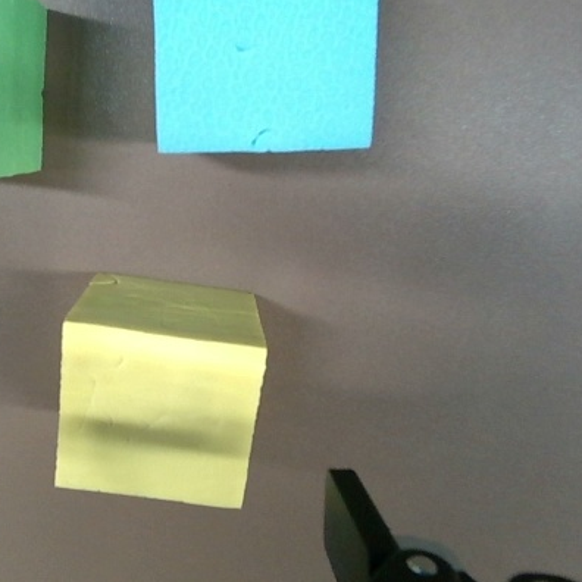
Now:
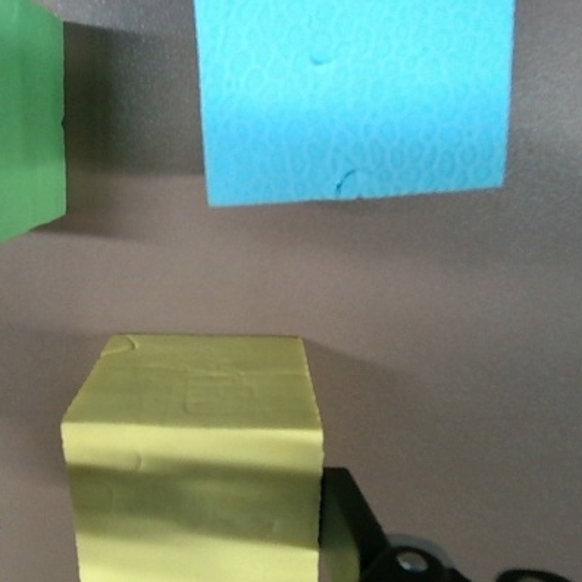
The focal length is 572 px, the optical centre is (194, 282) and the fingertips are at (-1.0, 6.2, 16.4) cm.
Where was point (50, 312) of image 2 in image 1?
[24, 254]
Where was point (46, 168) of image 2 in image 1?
[28, 126]
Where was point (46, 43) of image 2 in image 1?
[33, 25]
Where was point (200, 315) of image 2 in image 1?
[151, 261]
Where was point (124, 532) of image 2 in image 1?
[99, 419]
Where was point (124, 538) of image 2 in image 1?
[99, 423]
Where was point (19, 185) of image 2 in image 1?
[8, 136]
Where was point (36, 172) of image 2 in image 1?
[20, 128]
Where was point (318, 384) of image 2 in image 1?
[264, 323]
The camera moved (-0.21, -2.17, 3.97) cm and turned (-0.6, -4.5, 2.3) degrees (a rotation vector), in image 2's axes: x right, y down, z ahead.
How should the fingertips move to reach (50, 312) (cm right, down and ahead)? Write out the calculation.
In image 1: (24, 254)
Lens distortion: small
With the camera's turn undone = (24, 254) rotated by (0.6, 4.5, -2.3) degrees = (71, 254)
Parallax in y = 254 - 312 = -58 px
Pixels from centre = 254 - 282 = -28 px
Depth = (focal length * move down - pixels from centre * move ahead) / parallax = (572 * (-2.17) - (-28) * 3.97) / (-58) = (-1241.24 - (-111.16)) / (-58) = -1130.08 / (-58) = 19.5 cm
Right of the camera = (x - centre x) * depth / focal length = (50 - 194) * 19.5 / 572 = -4.9 cm
Down from the camera = (y - centre y) * depth / focal length = (312 - 282) * 19.5 / 572 = 1.0 cm
Offset = (right, down, depth) - fingertips = (-4.9, 1.0, 19.5) - (-1.0, 6.2, 16.4) = (-3.9, -5.2, 3.1) cm
Between the fingers? no
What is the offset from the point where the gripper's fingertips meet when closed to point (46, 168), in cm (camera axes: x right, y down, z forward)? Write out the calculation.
In image 1: (28, 126)
Lens distortion: small
With the camera's turn undone = (28, 126) rotated by (0.6, 4.5, -2.3) degrees = (69, 128)
Parallax in y = 128 - 168 = -40 px
Pixels from centre = 128 - 282 = -154 px
Depth = (focal length * move down - pixels from centre * move ahead) / parallax = (572 * (-2.17) - (-154) * 3.97) / (-40) = (-1241.24 - (-611.38)) / (-40) = -629.86 / (-40) = 15.7 cm
Right of the camera = (x - centre x) * depth / focal length = (46 - 194) * 15.7 / 572 = -4.1 cm
Down from the camera = (y - centre y) * depth / focal length = (168 - 282) * 15.7 / 572 = -3.1 cm
Offset = (right, down, depth) - fingertips = (-4.1, -3.1, 15.7) - (-1.0, 6.2, 16.4) = (-3.1, -9.3, -0.7) cm
Between the fingers? no
